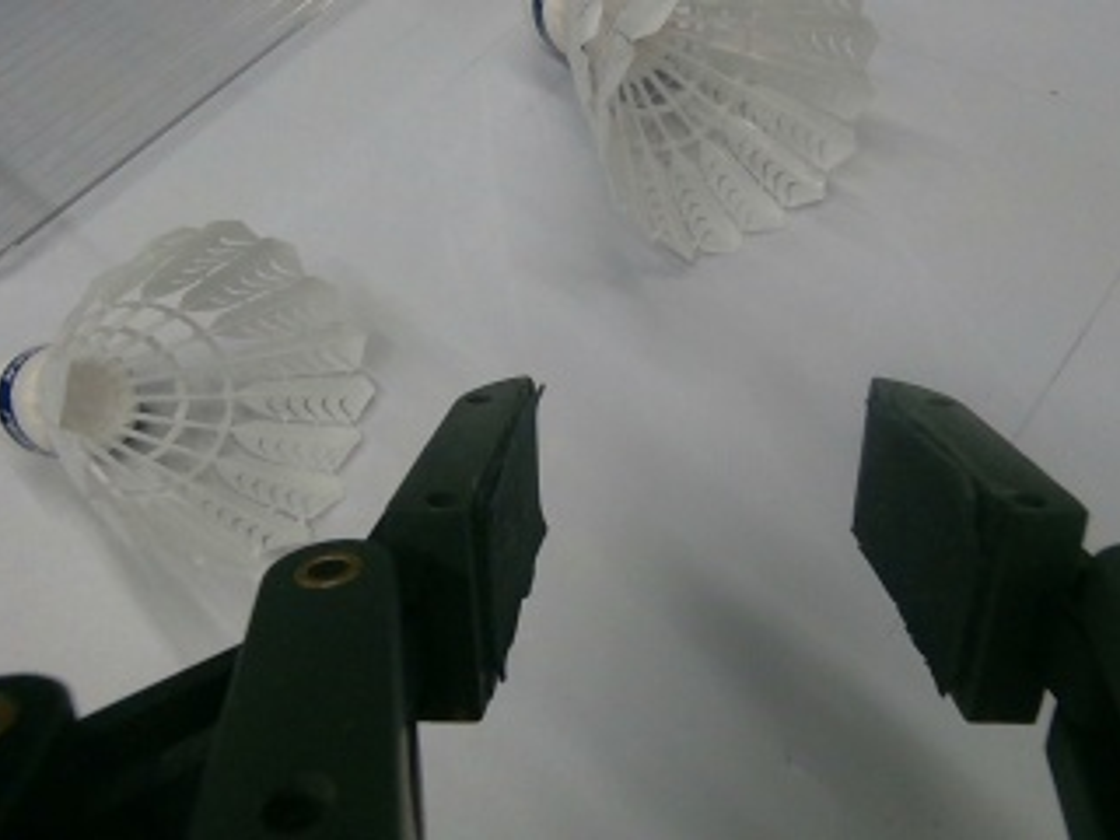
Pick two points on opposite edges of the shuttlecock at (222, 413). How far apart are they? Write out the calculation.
True size ≈ 6.0 cm
Edge pixels: (95, 285), (320, 511)
Size in the image = √((320 − 95)² + (511 − 285)²) = 319 px
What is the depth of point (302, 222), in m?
0.204
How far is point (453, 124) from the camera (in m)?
0.214
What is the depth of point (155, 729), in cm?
6.5
